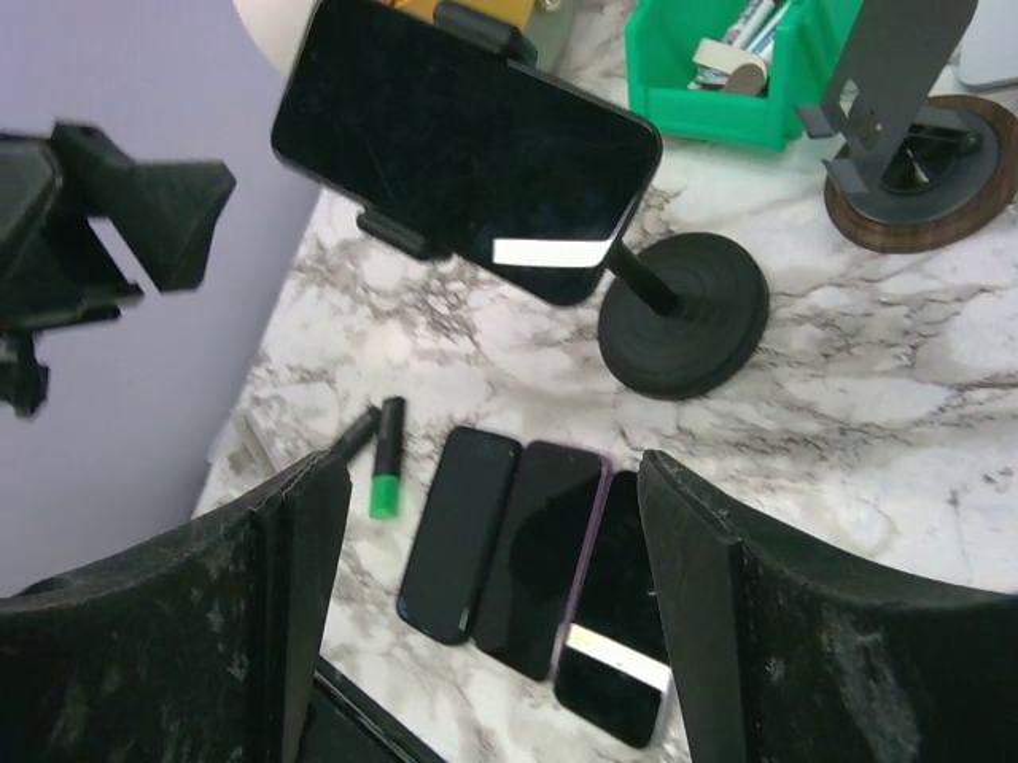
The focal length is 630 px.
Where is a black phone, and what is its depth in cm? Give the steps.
Pixel: (479, 151)
Edge pixels: (414, 233), (501, 60)
Apparent span = √((501 − 414)² + (233 − 60)²) = 194 px
Actual span ≈ 6.8 cm
Distance from the camera = focal length × actual span ÷ apparent span = 630 × 6.8 ÷ 194 = 22.1 cm
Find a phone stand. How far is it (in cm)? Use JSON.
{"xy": [924, 170], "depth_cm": 32.5}
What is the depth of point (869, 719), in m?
0.057
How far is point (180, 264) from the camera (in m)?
0.284
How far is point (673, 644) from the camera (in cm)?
11.7
